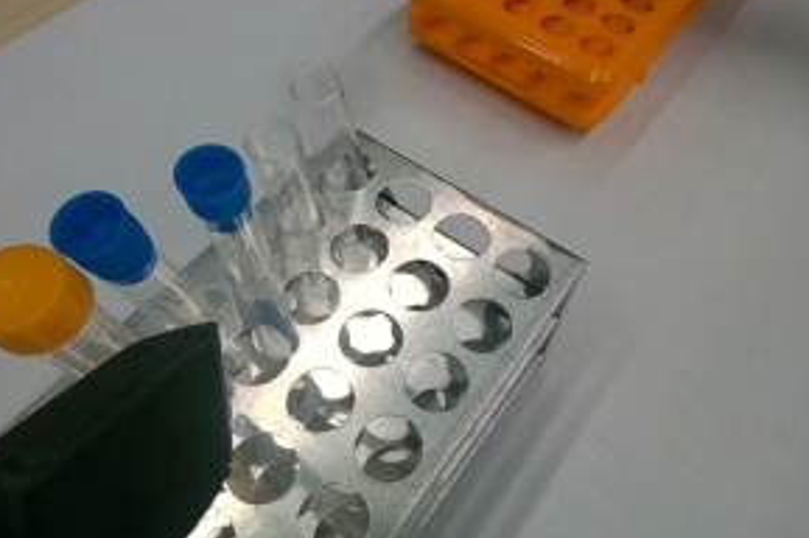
**Question:** In this wrist photo, which way must the blue cap located at 99,236 be shifted sideways to sit at the horizontal centre?
**Answer:** right

**Question:** Given a 1 inch finger opening, is the blue cap located at 99,236 too wide? (Y/N)
**Answer:** N

